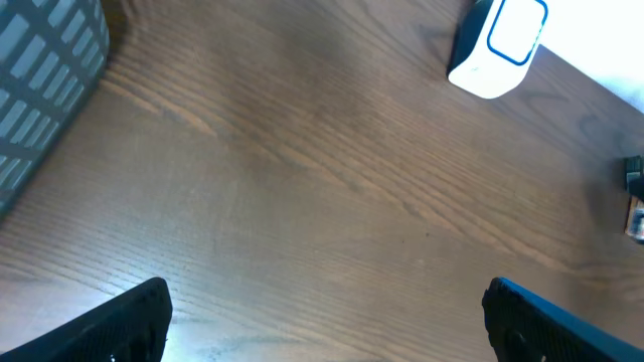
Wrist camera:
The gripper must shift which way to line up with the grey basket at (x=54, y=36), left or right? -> left
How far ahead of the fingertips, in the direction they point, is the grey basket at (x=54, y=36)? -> 14.9 cm
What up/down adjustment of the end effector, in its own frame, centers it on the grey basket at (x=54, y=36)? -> up 6.5 cm
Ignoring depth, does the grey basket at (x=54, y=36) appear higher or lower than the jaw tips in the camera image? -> higher
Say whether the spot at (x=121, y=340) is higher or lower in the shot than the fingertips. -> lower
